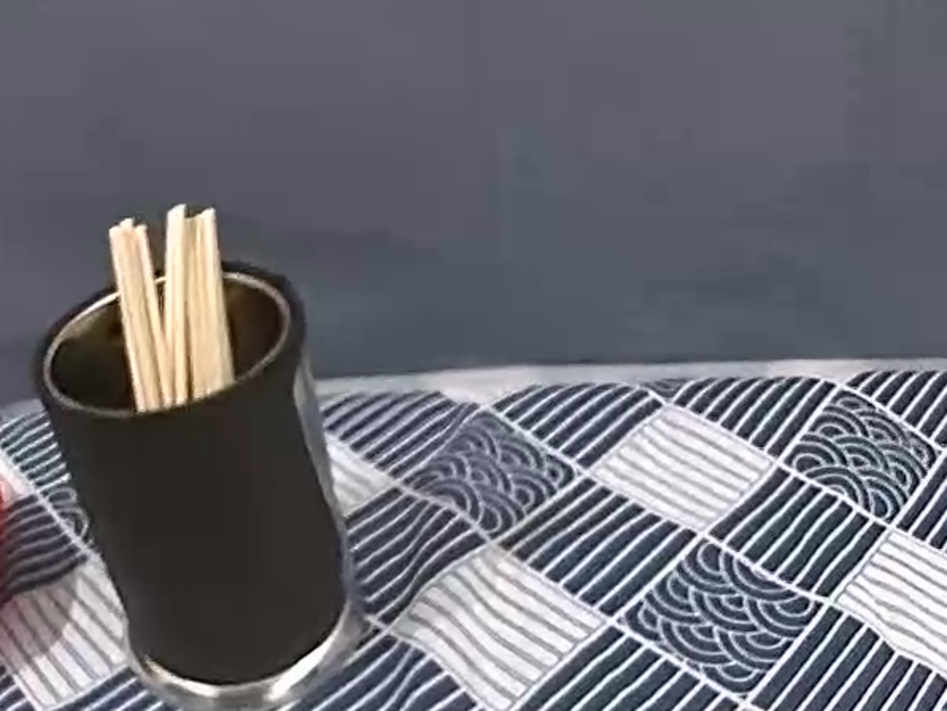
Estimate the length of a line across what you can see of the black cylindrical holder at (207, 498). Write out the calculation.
True span ≈ 9.8 cm
Edge pixels: (88, 521), (327, 467)
Apparent span = √((327 - 88)² + (521 - 467)²) = 245 px
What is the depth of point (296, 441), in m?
0.367
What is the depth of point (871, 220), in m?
0.493
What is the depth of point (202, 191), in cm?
50.3
